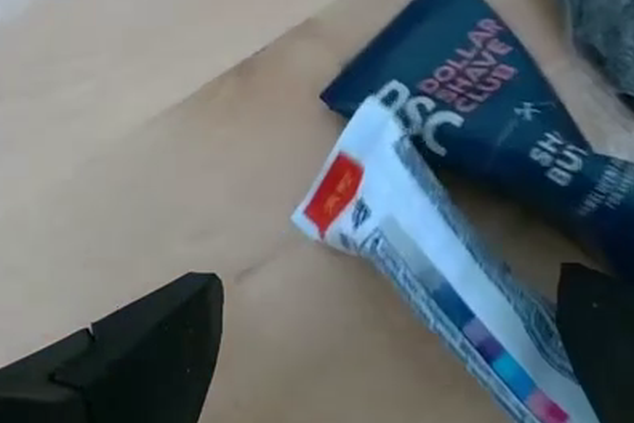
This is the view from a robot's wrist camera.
Is the dark blue tube at (577, 172) positioned to the left or right of the gripper in this frame? Answer in JSON. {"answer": "right"}
how far to the white-and-blue tube at (441, 282) from the fingertips
Measure in centimeters. Answer in JSON. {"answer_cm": 1.5}
In the robot's wrist image, does the tool tip move up or down to aim at the dark blue tube at (577, 172)? Answer in JSON. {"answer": "up"}
